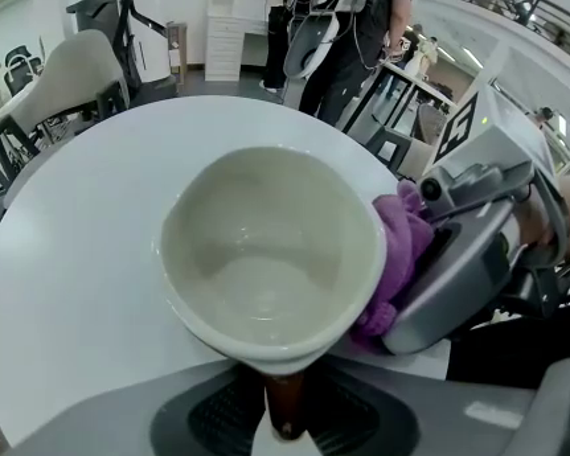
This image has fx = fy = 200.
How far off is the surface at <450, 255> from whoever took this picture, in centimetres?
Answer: 8.0
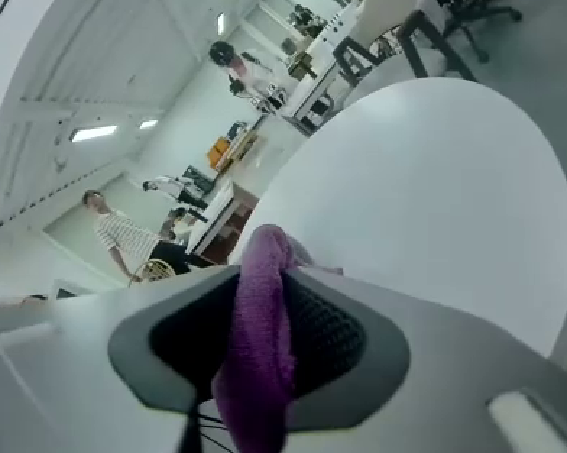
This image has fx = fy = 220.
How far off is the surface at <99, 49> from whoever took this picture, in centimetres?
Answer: 152.8
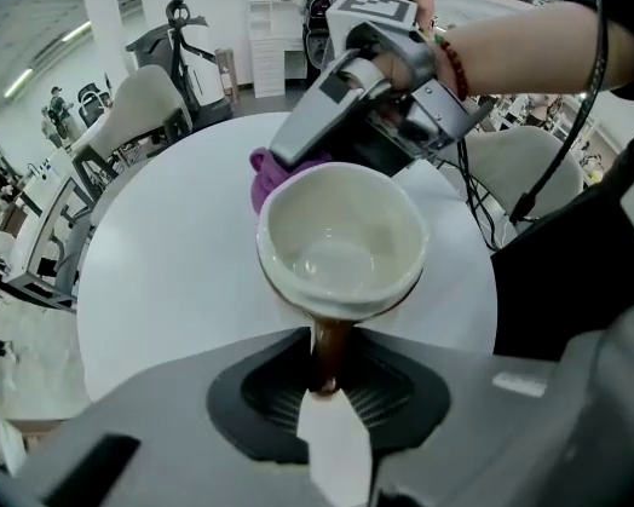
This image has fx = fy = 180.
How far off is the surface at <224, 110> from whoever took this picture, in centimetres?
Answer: 142.5
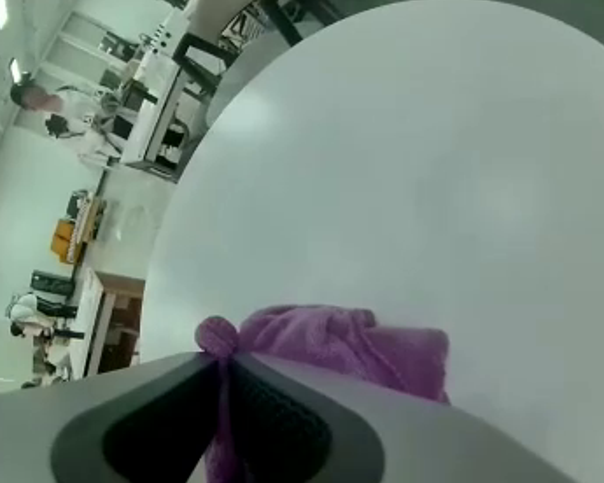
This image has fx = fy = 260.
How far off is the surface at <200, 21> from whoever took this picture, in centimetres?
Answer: 69.6
